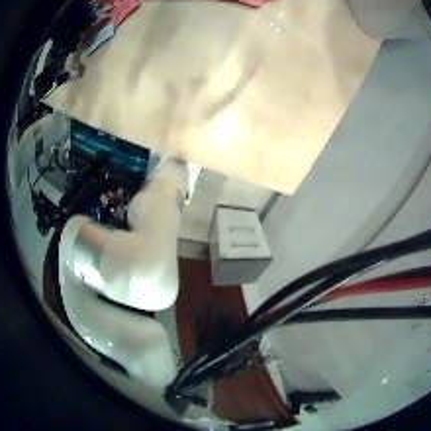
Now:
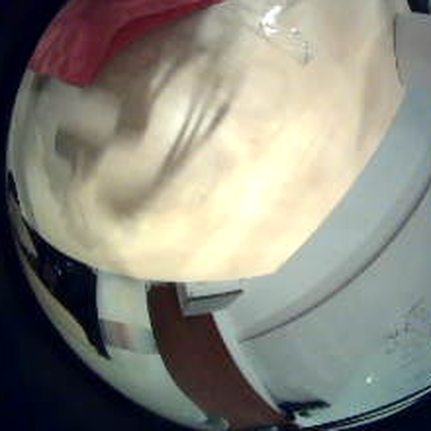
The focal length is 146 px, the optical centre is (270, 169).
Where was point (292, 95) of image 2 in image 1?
[279, 45]
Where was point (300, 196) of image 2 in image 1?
[298, 105]
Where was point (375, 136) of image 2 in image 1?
[353, 72]
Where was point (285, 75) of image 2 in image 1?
[273, 38]
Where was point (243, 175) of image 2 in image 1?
[260, 82]
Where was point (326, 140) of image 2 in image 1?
[306, 68]
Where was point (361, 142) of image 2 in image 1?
[339, 74]
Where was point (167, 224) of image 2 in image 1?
[221, 107]
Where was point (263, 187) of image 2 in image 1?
[272, 91]
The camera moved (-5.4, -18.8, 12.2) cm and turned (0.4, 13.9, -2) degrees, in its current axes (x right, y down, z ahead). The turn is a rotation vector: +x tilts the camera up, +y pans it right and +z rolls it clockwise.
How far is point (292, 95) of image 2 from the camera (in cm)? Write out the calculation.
Match in image 1: (279, 45)
Lens distortion: too large to triangulate
Depth ≈ 12.6 cm
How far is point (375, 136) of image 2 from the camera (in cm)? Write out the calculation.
Match in image 1: (353, 72)
Lens distortion: too large to triangulate
Depth ≈ 24.4 cm
